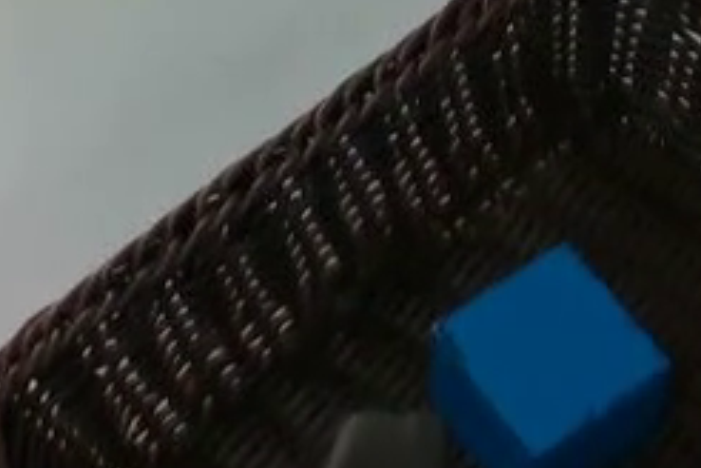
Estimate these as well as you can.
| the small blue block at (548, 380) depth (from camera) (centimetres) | 48.7 |
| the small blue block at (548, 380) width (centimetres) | 6.5 |
